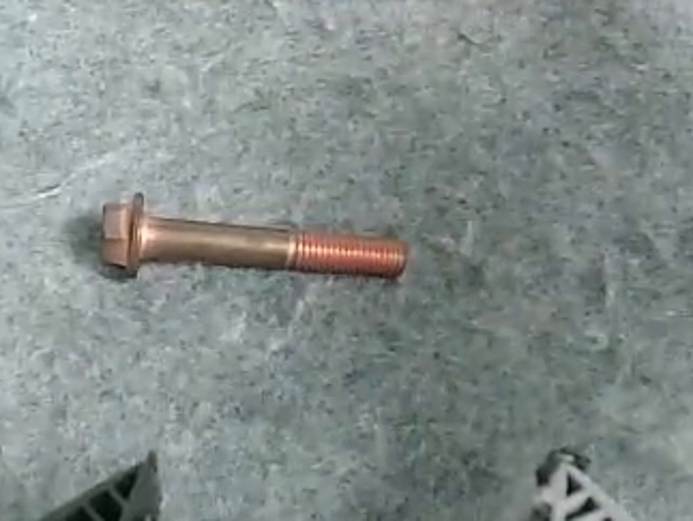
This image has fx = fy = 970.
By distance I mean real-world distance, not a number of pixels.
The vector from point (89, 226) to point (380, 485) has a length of 9.7 cm.
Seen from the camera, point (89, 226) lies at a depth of 24.1 cm.
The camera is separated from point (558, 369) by 23.9 cm.
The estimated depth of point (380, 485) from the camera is 21.7 cm.
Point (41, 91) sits 26.2 cm from the camera.
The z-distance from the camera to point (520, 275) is 25.2 cm.
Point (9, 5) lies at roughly 27.7 cm from the camera.
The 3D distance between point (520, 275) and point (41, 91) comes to 13.7 cm.
